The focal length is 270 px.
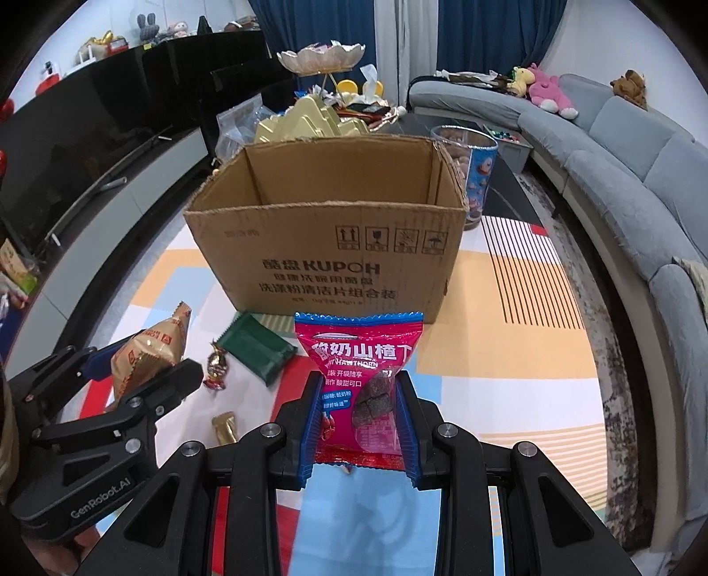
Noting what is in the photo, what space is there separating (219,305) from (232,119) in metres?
0.428

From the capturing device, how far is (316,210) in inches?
7.10

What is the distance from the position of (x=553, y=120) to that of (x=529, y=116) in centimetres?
20.6

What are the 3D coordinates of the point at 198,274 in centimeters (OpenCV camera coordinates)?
(-24.2, -4.6, 36.3)

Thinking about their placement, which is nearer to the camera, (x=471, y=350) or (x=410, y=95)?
(x=471, y=350)

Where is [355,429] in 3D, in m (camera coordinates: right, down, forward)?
(-0.001, 0.053, 0.109)

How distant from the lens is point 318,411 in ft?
0.320

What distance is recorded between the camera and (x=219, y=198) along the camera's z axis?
24.4cm

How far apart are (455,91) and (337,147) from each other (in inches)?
68.34

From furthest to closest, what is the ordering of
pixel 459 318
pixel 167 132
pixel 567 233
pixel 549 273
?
pixel 167 132
pixel 567 233
pixel 549 273
pixel 459 318

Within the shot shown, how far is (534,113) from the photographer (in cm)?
112.8

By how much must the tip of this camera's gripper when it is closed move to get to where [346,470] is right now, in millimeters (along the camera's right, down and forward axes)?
(-11, 104, 73)

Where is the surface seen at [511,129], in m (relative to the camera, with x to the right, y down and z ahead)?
(1.029, -1.173, 1.332)

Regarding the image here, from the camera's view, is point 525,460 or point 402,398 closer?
point 525,460

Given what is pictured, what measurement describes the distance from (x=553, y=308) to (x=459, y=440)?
32.4 centimetres

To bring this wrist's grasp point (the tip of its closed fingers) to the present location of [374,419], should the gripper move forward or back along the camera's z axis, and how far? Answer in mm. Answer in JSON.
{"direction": "back", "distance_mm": 19}

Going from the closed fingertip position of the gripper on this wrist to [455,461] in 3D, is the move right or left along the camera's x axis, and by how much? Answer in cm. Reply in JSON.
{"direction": "right", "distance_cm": 2.6}

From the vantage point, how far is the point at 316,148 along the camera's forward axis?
10.82 inches

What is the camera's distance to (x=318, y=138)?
0.869 ft

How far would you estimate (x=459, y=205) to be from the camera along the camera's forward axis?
0.625 feet

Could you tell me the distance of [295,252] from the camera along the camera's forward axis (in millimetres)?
217

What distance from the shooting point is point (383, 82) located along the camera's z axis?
182.0cm

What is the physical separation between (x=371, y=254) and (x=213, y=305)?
23.5 centimetres

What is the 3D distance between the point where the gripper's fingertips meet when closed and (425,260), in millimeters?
119

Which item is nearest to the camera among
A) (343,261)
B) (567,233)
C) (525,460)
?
(525,460)

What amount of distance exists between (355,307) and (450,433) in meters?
0.206
